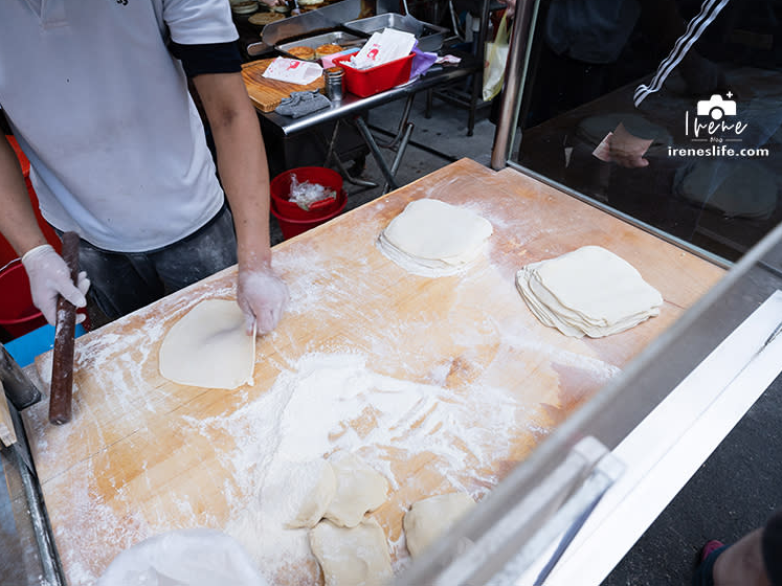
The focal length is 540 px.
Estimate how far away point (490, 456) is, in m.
0.793
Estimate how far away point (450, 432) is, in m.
0.819
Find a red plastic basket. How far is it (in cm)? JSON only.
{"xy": [375, 75], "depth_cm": 167.3}
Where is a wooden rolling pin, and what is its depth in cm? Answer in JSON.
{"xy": [65, 342], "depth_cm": 86.0}
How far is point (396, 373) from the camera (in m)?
0.890
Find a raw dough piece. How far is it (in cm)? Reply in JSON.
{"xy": [587, 293], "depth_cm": 95.4}
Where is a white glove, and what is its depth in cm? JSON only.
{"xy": [52, 282], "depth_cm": 91.9}
